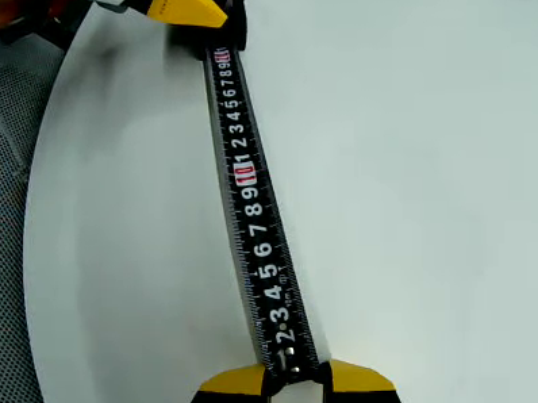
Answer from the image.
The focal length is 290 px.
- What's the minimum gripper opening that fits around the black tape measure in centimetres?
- 2.4 cm
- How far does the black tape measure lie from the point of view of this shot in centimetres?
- 12.0 cm
